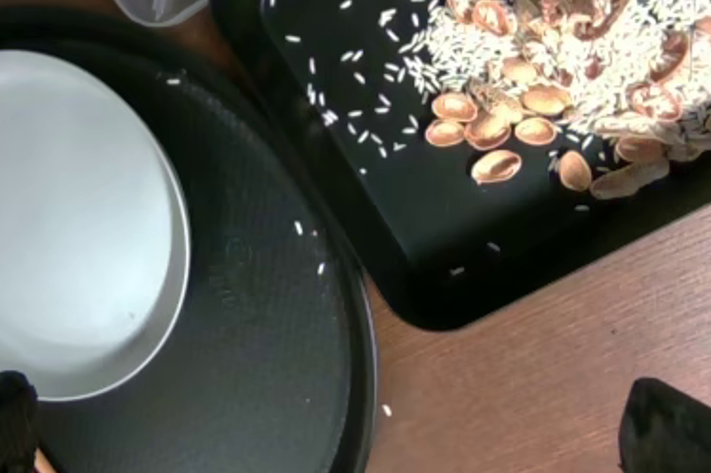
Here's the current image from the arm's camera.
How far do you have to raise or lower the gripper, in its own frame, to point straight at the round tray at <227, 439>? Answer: Should be 0.20 m down.
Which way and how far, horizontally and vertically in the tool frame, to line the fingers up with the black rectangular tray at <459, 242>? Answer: Move 0.06 m right and 0.08 m down.
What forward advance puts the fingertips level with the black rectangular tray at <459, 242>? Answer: Approximately 0.18 m.
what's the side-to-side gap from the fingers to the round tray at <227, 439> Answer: It comes to 0.05 m left.
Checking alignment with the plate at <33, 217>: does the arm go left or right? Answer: Left, I think.
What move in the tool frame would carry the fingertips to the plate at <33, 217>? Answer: Move 0.16 m left, 0.09 m down and 0.23 m forward.
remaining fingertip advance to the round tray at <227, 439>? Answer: The round tray at <227, 439>: 0.18 m.
